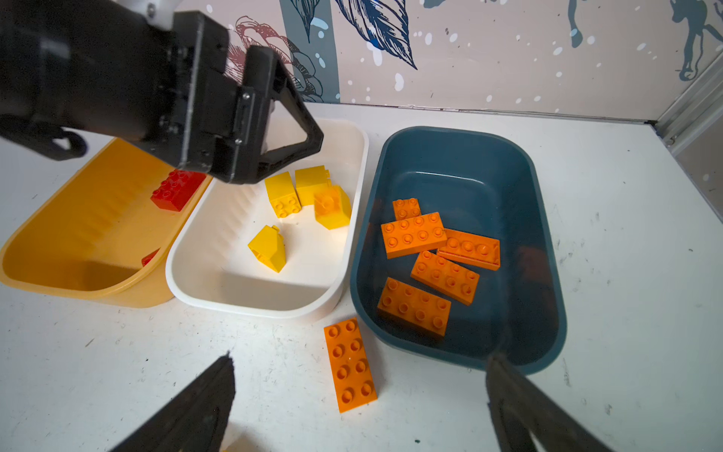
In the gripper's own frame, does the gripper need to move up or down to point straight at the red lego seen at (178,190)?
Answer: Down
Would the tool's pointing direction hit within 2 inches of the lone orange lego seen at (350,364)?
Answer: No
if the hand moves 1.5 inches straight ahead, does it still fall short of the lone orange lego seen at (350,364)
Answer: Yes
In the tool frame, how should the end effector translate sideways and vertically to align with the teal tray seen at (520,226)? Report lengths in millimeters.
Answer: Right: 166 millimeters, down: 33 millimeters
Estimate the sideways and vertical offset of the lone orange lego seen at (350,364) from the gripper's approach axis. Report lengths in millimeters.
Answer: Left: 9 millimeters, down: 109 millimeters
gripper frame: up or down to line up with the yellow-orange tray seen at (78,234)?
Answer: Down
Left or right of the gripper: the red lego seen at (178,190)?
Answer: Left
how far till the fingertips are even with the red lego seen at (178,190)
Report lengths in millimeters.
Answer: Roughly 249 millimeters
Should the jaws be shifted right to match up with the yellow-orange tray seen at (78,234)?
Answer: No
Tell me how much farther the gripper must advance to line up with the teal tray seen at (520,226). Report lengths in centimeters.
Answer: Roughly 17.5 centimeters
